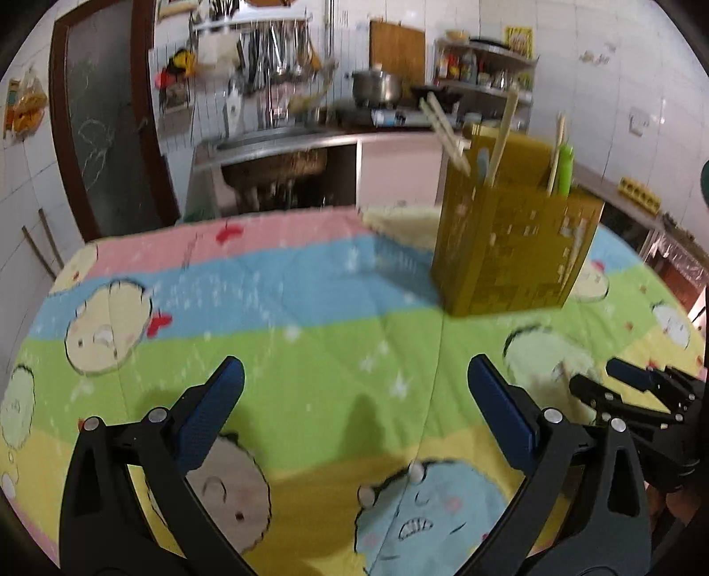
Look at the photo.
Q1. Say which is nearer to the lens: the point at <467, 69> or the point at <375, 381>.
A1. the point at <375, 381>

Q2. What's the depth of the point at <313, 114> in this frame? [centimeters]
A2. 120.8 centimetres

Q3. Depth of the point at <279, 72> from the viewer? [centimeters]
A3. 98.1 centimetres

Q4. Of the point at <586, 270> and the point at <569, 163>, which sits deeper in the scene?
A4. the point at <586, 270>

